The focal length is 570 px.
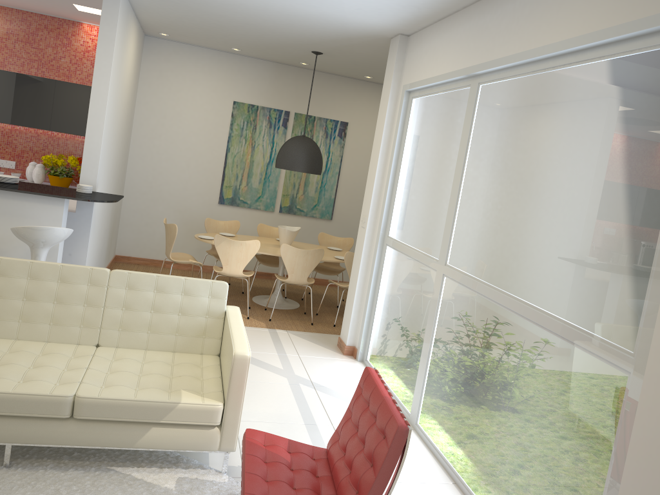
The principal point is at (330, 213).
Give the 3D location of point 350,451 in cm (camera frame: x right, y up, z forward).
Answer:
(10, -114, 274)

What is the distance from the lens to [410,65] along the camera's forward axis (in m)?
5.33

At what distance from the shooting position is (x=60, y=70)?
25.1 feet

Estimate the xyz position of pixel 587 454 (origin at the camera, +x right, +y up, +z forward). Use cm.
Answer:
(116, -108, 256)

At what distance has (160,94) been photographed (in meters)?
7.98

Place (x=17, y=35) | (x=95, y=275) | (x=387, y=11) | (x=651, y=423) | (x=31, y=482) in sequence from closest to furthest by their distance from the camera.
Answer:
1. (x=651, y=423)
2. (x=31, y=482)
3. (x=95, y=275)
4. (x=387, y=11)
5. (x=17, y=35)

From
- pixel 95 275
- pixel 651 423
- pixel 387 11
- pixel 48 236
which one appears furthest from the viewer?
pixel 387 11

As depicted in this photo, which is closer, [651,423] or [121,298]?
[651,423]

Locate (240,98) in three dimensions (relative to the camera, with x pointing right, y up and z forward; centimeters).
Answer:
(-130, 167, 823)

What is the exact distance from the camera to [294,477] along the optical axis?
2707mm

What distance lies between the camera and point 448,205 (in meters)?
4.24

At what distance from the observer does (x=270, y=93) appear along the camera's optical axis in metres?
8.32

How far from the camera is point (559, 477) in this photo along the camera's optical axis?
8.92 feet

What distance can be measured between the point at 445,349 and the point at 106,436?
2239mm

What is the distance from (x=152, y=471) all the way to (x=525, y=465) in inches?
79.5

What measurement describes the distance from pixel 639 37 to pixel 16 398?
3491 mm

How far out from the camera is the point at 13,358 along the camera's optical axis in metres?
3.31

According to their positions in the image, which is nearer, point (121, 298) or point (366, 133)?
point (121, 298)

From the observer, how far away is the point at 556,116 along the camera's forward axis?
10.3ft

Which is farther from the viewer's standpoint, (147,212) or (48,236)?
(147,212)

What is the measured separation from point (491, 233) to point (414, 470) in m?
1.60

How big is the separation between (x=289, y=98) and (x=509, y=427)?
20.3 ft

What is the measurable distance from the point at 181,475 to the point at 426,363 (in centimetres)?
191
